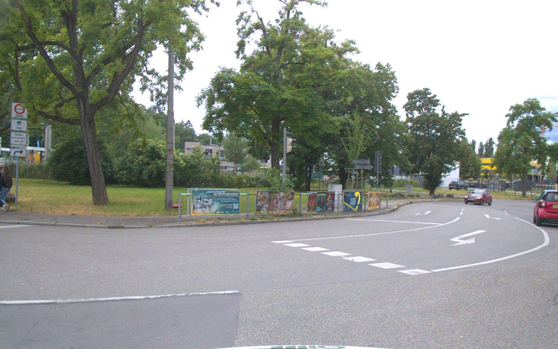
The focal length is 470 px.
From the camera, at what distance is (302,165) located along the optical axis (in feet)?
142

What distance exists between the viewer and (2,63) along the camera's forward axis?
2012cm

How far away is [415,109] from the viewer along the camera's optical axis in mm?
57453

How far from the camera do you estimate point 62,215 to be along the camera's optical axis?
689 inches

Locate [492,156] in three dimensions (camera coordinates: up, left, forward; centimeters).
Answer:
(207, -2917, 6539)

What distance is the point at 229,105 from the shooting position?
2313cm

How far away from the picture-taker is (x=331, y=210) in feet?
67.9

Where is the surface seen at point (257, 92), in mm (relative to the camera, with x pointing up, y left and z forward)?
(3539, 1236, 22165)

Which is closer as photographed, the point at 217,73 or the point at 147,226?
the point at 147,226

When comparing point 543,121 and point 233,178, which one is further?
point 543,121

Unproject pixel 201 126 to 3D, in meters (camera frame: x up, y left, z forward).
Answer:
(2.23, 4.27, 24.48)

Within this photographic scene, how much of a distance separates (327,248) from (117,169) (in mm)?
30606

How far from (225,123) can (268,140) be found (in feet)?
9.24

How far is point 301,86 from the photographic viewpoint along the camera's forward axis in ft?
82.7

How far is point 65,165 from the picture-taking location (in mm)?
37640

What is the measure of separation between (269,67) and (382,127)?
26063 millimetres

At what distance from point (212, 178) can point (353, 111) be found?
1408 cm

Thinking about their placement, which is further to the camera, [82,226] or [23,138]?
[23,138]

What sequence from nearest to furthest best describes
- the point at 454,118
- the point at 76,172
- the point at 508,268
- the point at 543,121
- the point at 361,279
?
the point at 361,279
the point at 508,268
the point at 76,172
the point at 454,118
the point at 543,121

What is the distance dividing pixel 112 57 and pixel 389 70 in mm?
30042

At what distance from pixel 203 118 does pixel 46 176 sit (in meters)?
27.8

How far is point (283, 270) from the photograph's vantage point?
25.7 feet

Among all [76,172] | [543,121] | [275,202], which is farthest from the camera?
[543,121]
